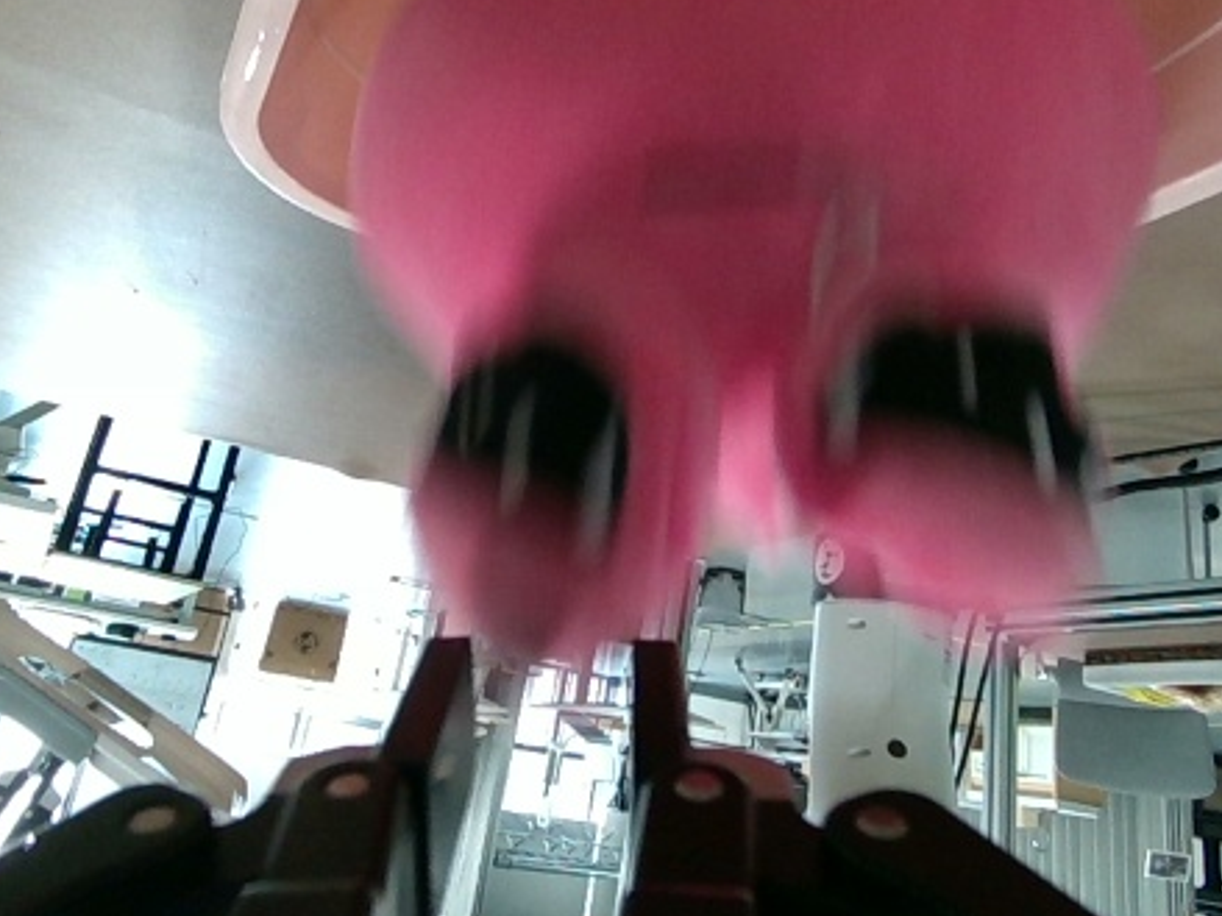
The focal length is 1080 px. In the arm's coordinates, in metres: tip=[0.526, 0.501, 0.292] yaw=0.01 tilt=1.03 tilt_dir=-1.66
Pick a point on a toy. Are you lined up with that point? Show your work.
Toy: pixel (750, 179)
Going straight down, the gripper lands at: (620, 343)
Gap right in the picture ≈ 0.020 m
Gap up in the picture ≈ -0.005 m (measured parallel to the ground, though from here the point appears above the landing spot)
Picture right, in the arm's axes = (cos(yaw), sin(yaw)) = (cos(0.01), sin(0.01)) = (1.000, 0.010)
Picture up, in the arm's axes = (-sin(yaw), cos(yaw)) = (-0.010, 1.000)
Move = gap right * picture right + gap up * picture up = 0.020 * (1.000, 0.010) + (-0.005) * (-0.010, 1.000) = (0.020, -0.005) m
Target = tip + move = (0.526, 0.501) + (0.020, -0.005) = (0.546, 0.496) m
Distance to move = sqrt(0.020^2 + (-0.005)^2) = 0.021 m
Lined up (within 0.02 m)? 0.021 >= 0.02, so no
